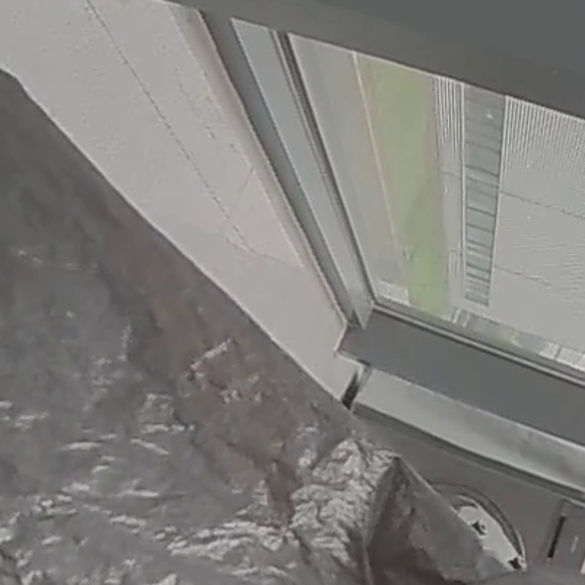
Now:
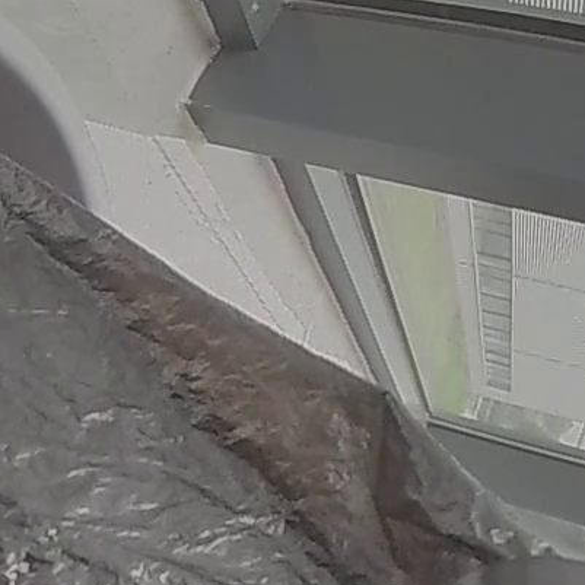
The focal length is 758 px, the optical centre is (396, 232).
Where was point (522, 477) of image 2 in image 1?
[469, 374]
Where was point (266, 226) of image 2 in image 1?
[192, 79]
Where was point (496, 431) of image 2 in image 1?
[447, 326]
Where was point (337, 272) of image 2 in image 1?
[270, 139]
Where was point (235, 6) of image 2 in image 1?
out of view
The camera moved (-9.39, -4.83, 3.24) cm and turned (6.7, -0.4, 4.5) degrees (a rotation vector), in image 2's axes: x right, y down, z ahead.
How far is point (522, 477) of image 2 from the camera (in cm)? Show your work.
Same point in image 1: (469, 374)
Lens distortion: too large to triangulate
Estimated depth: about 182.3 cm
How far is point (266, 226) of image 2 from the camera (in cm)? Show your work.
Same point in image 1: (192, 79)
Lens distortion: too large to triangulate
Estimated depth: about 90.9 cm
